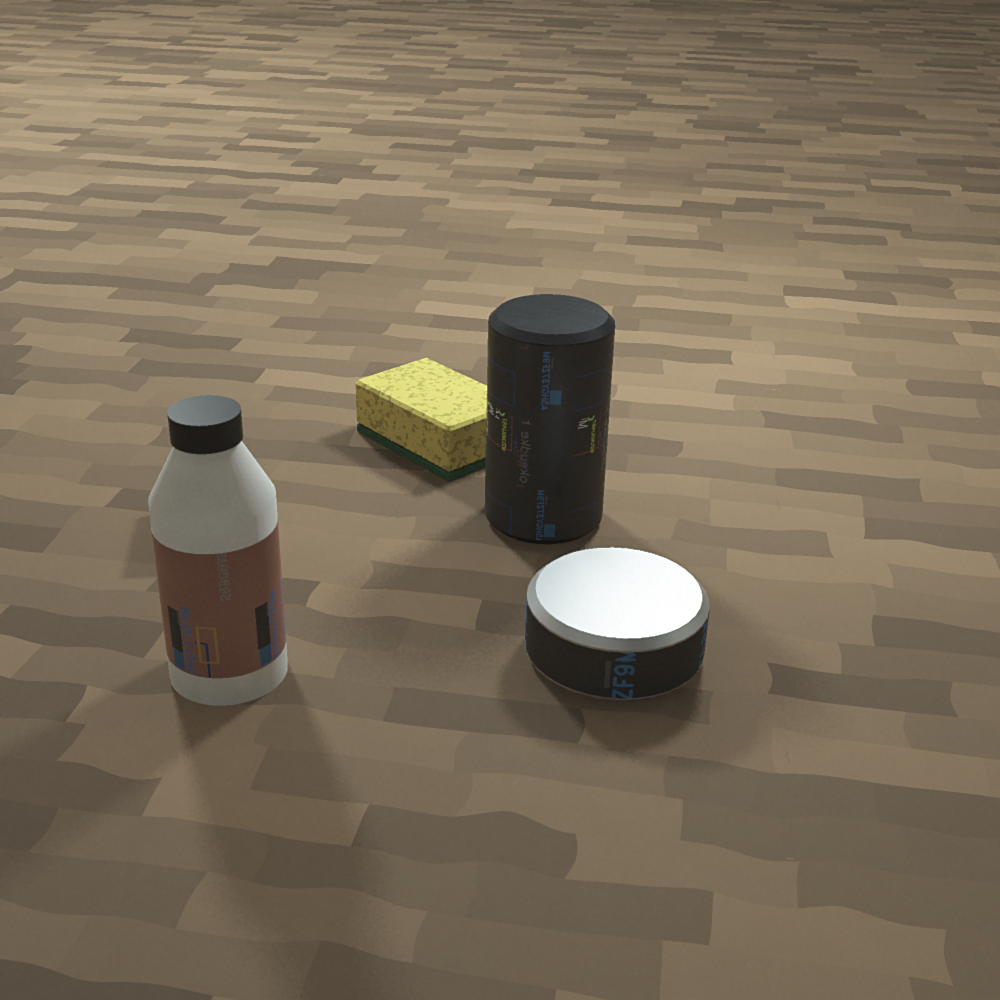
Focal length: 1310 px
Which has the lower depth value, the bottle located at (217,558) or the sponge located at (426,416)?
Answer: The bottle is nearer.
Does the spot at (494,300) or the can located at (547,416) sit farther from the camera?
Answer: the spot at (494,300)
Report the point-to-point distance between the sponge located at (426,416) and the spot at (185,973). Give it in inches. No need to be exact.
Answer: They're about 15 inches apart.
How far into the scene is the spot at (275,596), counting from the camera in inches? No need to be exact.
Answer: Its depth is about 23 inches.
